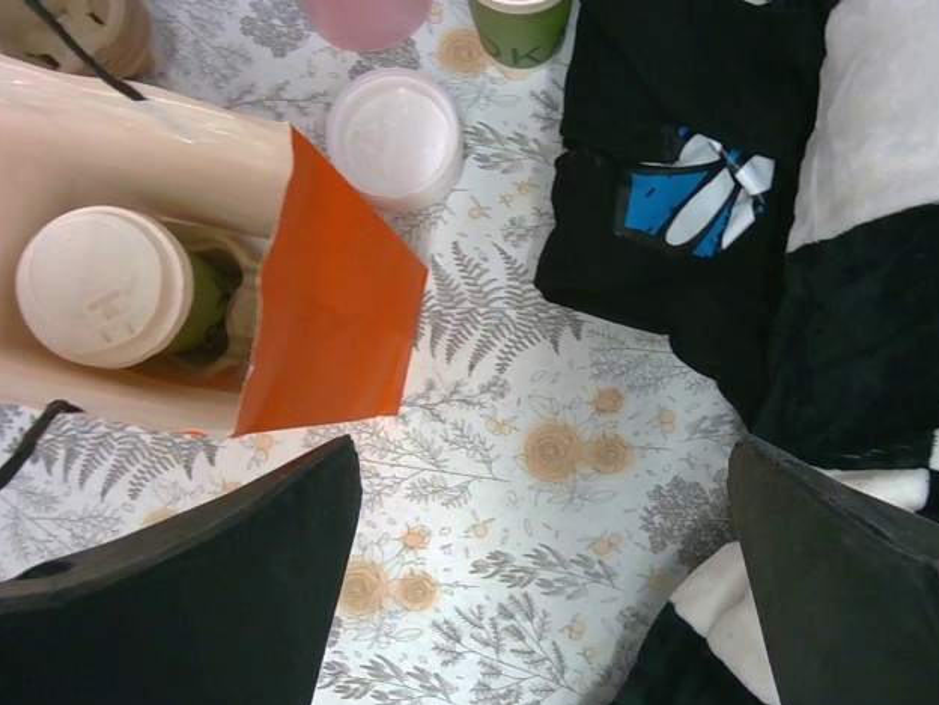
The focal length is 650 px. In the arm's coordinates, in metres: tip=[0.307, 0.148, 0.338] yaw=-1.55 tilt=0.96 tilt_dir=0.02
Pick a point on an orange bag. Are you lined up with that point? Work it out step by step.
Orange bag: pixel (27, 143)
Where the gripper would land, going straight down: (547, 434)
Error right in the picture: about -0.263 m
Error up in the picture: about 0.150 m
Picture right, in the arm's axes = (cos(yaw), sin(yaw)) = (cos(-1.55), sin(-1.55)) = (0.021, -1.000)
Picture up, in the arm's axes = (-sin(yaw), cos(yaw)) = (1.000, 0.021)
Move = error right * picture right + error up * picture up = -0.263 * (0.021, -1.000) + 0.150 * (1.000, 0.021) = (0.144, 0.266) m
Target = tip + move = (0.307, 0.148) + (0.144, 0.266) = (0.451, 0.414) m
Distance to move = sqrt(0.144^2 + 0.266^2) = 0.302 m
Lined up (within 0.02 m)? 0.302 >= 0.02, so no
